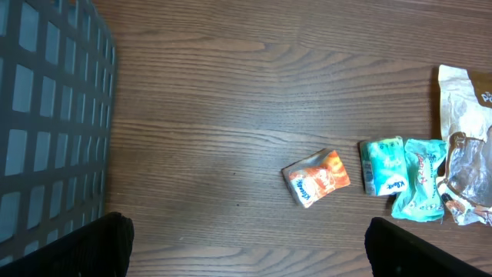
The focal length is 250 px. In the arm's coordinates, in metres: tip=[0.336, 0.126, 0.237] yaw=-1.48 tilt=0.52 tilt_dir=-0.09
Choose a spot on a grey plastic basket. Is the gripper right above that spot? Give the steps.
Grey plastic basket: at (58, 65)
Spot straight below the gripper: (227, 174)
Error right in the image ≈ -0.124 m
Error up in the image ≈ 0.090 m
Image right, in the arm's axes = (cos(yaw), sin(yaw)) = (cos(-1.48), sin(-1.48)) = (0.091, -0.996)
Image up, in the arm's axes = (-sin(yaw), cos(yaw)) = (0.996, 0.091)
Move = error right · image right + error up · image up = -0.124 · (0.091, -0.996) + 0.090 · (0.996, 0.091) = (0.078, 0.132) m
New position = tip + move = (0.336, 0.126) + (0.078, 0.132) = (0.414, 0.258) m
Distance to move = √(0.078² + 0.132²) = 0.153 m
Lined up (within 0.02 m)? 0.153 ≥ 0.02, so no
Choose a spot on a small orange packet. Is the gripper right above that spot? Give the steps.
Small orange packet: at (317, 175)
Spot straight below the gripper: (227, 174)
Error right in the image ≈ 0.111 m
Error up in the image ≈ 0.000 m
Image right, in the arm's axes = (cos(yaw), sin(yaw)) = (cos(-1.48), sin(-1.48)) = (0.091, -0.996)
Image up, in the arm's axes = (-sin(yaw), cos(yaw)) = (0.996, 0.091)
Move = error right · image right + error up · image up = 0.111 · (0.091, -0.996) + 0.000 · (0.996, 0.091) = (0.010, -0.111) m
New position = tip + move = (0.336, 0.126) + (0.010, -0.111) = (0.346, 0.015) m
Distance to move = √(0.010² + (-0.111)²) = 0.111 m
Lined up (within 0.02 m)? 0.111 ≥ 0.02, so no
